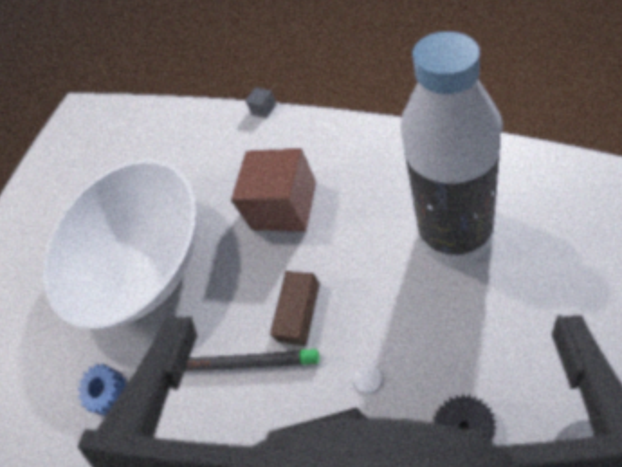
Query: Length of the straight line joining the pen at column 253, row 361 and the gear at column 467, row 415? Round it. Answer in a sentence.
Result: The pen at column 253, row 361 and the gear at column 467, row 415 are 14cm apart.
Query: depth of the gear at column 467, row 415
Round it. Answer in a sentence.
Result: The camera sees the gear at column 467, row 415 at a depth of 26cm.
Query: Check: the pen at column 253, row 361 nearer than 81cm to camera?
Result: yes
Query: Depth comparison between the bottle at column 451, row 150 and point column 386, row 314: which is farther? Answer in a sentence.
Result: Given the bottle at column 451, row 150 and point column 386, row 314, the farther one from the lens is point column 386, row 314.
